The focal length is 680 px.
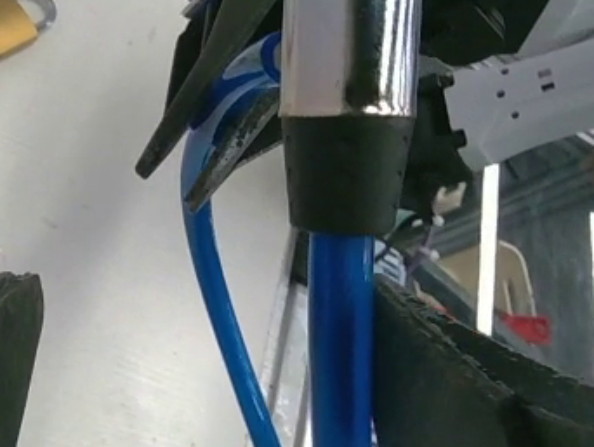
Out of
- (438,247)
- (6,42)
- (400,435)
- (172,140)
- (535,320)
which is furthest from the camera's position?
(535,320)

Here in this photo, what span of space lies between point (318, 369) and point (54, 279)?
0.36 metres

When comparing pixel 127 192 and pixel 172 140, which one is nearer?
pixel 172 140

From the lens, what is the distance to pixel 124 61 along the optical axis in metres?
0.54

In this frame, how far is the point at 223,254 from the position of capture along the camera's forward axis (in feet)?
1.75

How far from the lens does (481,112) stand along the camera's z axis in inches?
19.45

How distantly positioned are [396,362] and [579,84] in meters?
0.40

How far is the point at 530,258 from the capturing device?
2.496 feet

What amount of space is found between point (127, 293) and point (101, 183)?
3.31 inches

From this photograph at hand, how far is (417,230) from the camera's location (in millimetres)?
670

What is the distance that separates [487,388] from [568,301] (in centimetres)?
73.7

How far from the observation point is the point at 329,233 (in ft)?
0.43

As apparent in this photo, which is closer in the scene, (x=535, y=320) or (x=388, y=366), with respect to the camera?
(x=388, y=366)

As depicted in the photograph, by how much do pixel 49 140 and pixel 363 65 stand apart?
405 mm

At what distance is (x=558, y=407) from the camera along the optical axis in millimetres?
82

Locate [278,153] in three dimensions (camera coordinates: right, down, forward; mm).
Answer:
(-17, -61, 603)

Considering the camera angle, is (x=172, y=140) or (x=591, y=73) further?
(x=591, y=73)

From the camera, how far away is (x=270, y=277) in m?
0.55

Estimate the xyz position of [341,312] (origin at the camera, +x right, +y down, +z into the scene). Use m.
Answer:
(0.008, 0.016, 0.130)

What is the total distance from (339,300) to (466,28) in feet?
0.78

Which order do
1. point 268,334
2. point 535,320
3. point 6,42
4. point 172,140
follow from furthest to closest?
point 535,320 > point 268,334 > point 6,42 > point 172,140

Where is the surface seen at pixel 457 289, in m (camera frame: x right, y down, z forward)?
(0.151, 0.063, 0.680)

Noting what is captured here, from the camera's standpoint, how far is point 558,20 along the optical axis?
0.35 m
